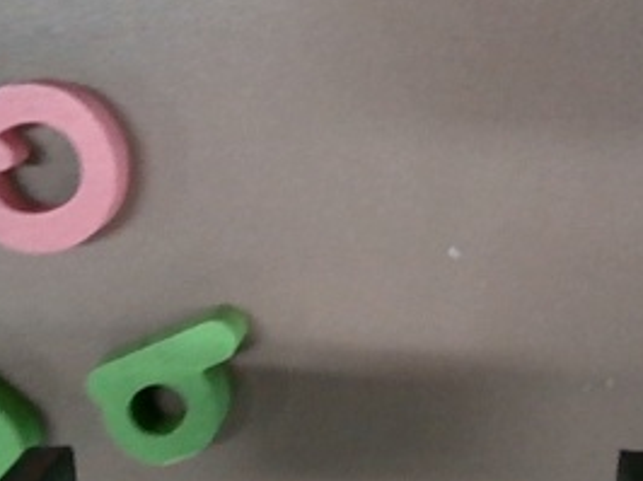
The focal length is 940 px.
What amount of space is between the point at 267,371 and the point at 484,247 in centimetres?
5.1

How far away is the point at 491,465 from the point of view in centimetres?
19.3

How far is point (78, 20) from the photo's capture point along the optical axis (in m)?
0.18

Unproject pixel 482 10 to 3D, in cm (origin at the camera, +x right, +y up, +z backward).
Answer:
(3.0, 4.2, -16.8)

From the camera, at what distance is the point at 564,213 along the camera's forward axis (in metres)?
0.18

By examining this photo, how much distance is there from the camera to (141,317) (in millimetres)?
195

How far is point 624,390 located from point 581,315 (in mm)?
18

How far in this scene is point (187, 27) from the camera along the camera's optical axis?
0.580 feet

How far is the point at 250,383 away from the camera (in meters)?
0.20

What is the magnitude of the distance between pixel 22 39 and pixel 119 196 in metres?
0.04

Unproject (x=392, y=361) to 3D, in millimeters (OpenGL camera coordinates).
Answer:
(15, -24, -190)

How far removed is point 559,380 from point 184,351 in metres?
0.07

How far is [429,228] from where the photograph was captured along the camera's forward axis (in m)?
0.18

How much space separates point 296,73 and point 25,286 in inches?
2.80

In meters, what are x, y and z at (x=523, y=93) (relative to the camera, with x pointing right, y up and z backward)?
(0.038, 0.028, -0.171)

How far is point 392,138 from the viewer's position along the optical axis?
177 millimetres

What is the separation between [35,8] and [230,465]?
100 millimetres

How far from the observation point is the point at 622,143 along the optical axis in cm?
17.1
